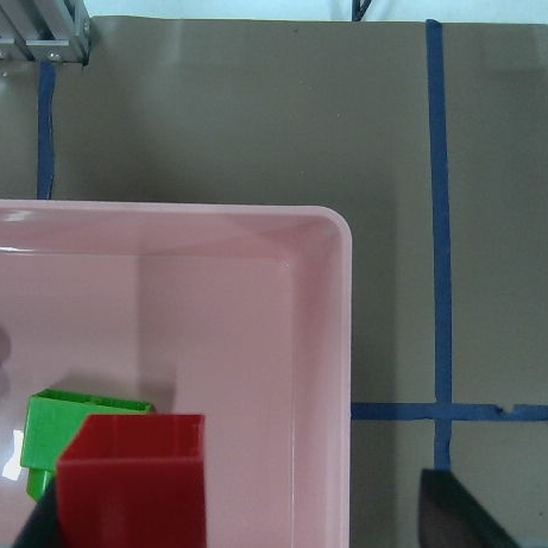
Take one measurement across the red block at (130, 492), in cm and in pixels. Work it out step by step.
Actual span ≈ 3.2 cm
Edges: (57, 492), (203, 492)
Span in the image = 203 - 57 = 146 px
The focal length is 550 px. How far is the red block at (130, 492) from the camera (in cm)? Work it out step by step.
Distance from the camera = focal length · actual span / span in the image = 550 · 3.2 / 146 = 12.1 cm
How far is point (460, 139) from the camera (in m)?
0.337
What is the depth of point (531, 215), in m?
0.334
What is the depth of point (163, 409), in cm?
32.7
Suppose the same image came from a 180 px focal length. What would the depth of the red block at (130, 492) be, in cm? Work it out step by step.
Distance from the camera = focal length · actual span / span in the image = 180 · 3.2 / 146 = 3.9 cm
